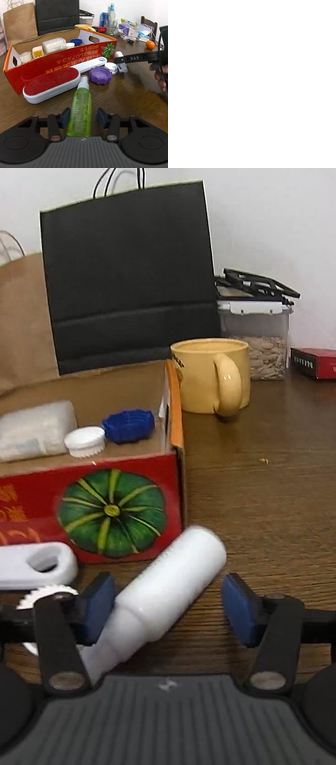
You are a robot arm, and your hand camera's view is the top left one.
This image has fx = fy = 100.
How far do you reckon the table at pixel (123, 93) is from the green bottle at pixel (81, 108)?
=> 12.2 cm.
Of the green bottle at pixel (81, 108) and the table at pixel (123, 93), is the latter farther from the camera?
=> Yes.
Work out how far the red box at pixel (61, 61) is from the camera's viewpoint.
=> 21.6 cm.
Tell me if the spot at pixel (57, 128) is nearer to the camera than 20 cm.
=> Yes.
